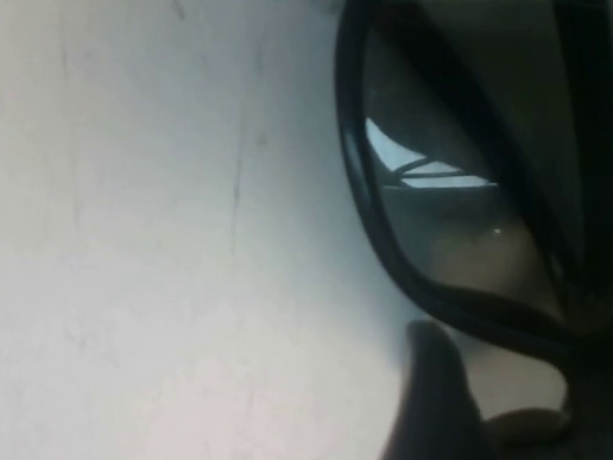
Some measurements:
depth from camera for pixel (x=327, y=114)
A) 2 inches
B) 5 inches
B
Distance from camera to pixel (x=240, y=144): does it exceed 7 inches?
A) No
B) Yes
A
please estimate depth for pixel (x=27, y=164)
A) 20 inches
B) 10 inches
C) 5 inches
C
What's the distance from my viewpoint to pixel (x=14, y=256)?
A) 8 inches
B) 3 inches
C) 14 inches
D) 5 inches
D
